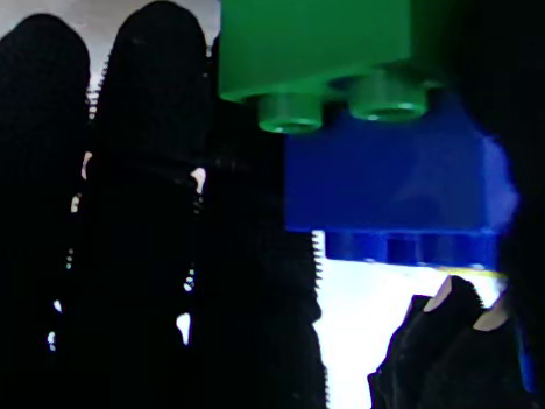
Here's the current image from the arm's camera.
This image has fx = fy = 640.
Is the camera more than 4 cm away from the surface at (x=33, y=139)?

Yes

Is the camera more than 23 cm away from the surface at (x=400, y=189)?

No

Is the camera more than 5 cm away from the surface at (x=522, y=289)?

Yes

